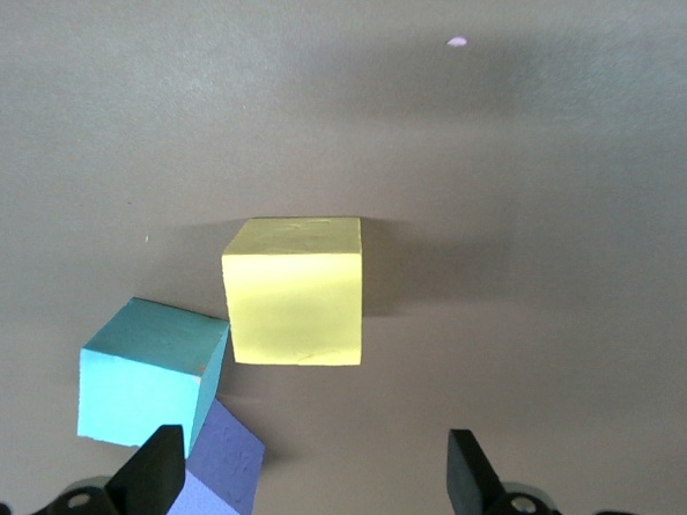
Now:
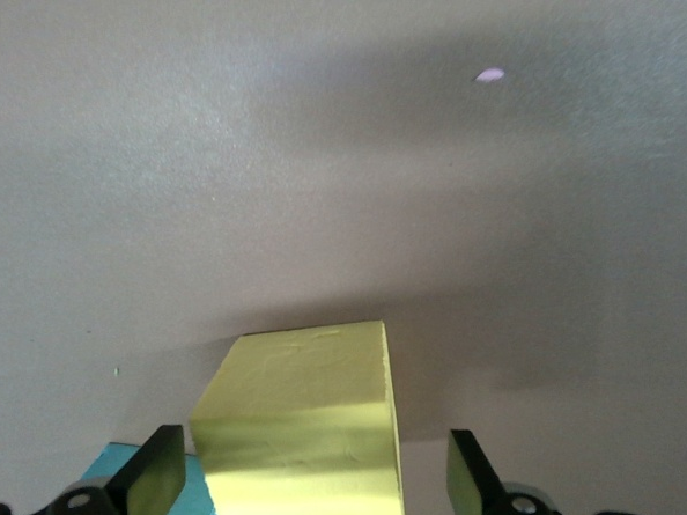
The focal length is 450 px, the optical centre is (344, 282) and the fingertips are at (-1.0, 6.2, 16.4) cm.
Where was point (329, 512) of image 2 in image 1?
[310, 333]
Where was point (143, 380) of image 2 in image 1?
[169, 247]
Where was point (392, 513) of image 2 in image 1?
[354, 338]
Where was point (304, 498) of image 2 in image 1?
[295, 321]
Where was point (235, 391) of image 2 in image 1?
[253, 244]
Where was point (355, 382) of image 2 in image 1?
[340, 244]
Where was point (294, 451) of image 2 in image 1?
[294, 284]
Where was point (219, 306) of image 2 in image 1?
[236, 193]
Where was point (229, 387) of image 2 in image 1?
[249, 241]
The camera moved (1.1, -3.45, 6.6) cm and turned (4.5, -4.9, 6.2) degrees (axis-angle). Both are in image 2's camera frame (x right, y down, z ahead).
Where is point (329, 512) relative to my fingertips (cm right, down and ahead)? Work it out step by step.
Match in image 1: (310, 333)
Lens distortion: small
Corrected for the turn = (310, 333) rotated by (-4.5, 4.9, -6.2) degrees = (356, 370)
Parallax in y = 370 - 512 = -142 px
Pixels from centre = 370 - 282 = 88 px
Depth = (focal length · move down - pixels from centre · move ahead) / parallax = (450 · (-3.45) - 88 · 6.6) / (-142) = (-1552.5 - 580.8) / (-142) = -2133.3 / (-142) = 15.0 cm
Right of the camera = (x - centre x) · depth / focal length = (329 - 344) · 15.0 / 450 = -0.5 cm
Down from the camera = (y - centre y) · depth / focal length = (512 - 282) · 15.0 / 450 = 7.7 cm
Offset = (right, down, depth) - fingertips = (-0.5, 7.7, 15.0) - (-1.0, 6.2, 16.4) = (0.5, 1.5, -1.4) cm
Between the fingers? maybe
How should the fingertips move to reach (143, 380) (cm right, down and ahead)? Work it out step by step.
Match in image 1: (169, 247)
Lens distortion: small
Corrected for the turn = (169, 247) rotated by (-4.5, 4.9, -6.2) degrees = (211, 299)
Parallax in y = 299 - 380 = -81 px
Pixels from centre = 299 - 282 = 17 px
Depth = (focal length · move down - pixels from centre · move ahead) / parallax = (450 · (-3.45) - 17 · 6.6) / (-81) = (-1552.5 - 112.2) / (-81) = -1664.7 / (-81) = 20.6 cm
Right of the camera = (x - centre x) · depth / focal length = (143 - 344) · 20.6 / 450 = -9.2 cm
Down from the camera = (y - centre y) · depth / focal length = (380 - 282) · 20.6 / 450 = 4.5 cm
Offset = (right, down, depth) - fingertips = (-9.2, 4.5, 20.6) - (-1.0, 6.2, 16.4) = (-8.2, -1.7, 4.2) cm
Between the fingers? no
